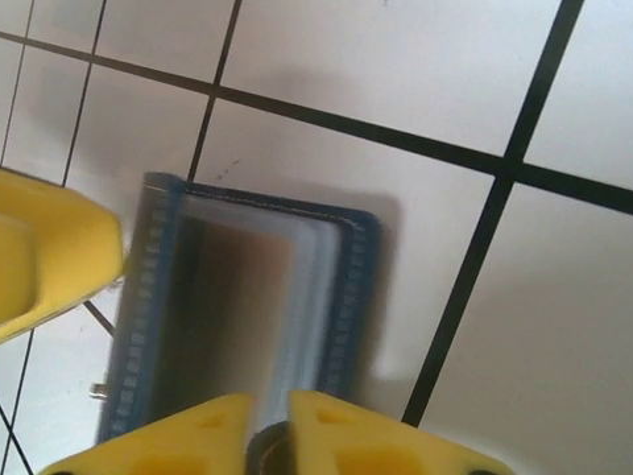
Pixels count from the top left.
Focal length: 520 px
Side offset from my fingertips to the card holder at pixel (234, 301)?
left: 0.4 inches
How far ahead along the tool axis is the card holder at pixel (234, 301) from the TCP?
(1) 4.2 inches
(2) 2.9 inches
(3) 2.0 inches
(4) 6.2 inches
3
